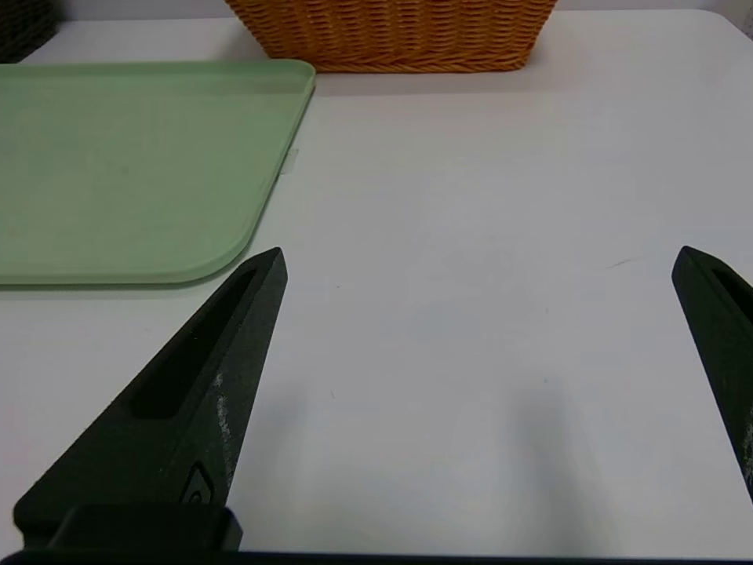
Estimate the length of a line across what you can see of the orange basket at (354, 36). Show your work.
Real size ~ 23.4 cm
Edges: (254, 36), (536, 36)
Apparent size = 536 - 254 = 282 px
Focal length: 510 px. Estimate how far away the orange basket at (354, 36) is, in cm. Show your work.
Distance from the camera = focal length * real size / apparent size = 510 * 23.4 / 282 = 42.3 cm
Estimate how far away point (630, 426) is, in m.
0.194
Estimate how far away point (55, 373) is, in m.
0.216
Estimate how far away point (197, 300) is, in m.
0.247
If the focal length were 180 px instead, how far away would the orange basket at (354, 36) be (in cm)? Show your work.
Distance from the camera = focal length * real size / apparent size = 180 * 23.4 / 282 = 14.9 cm
